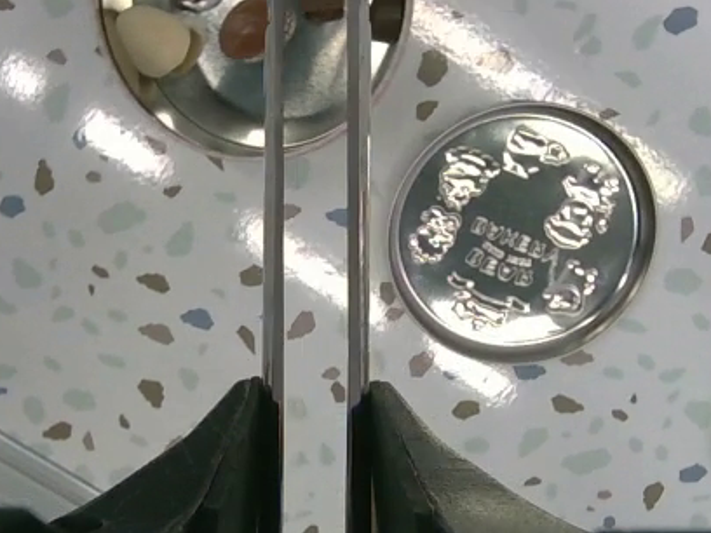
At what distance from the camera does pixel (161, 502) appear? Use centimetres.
8.0 cm.
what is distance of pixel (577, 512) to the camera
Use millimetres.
416 mm.
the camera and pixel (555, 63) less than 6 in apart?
No.
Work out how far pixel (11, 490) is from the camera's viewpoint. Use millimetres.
421 mm.
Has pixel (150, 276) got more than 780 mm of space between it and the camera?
No.
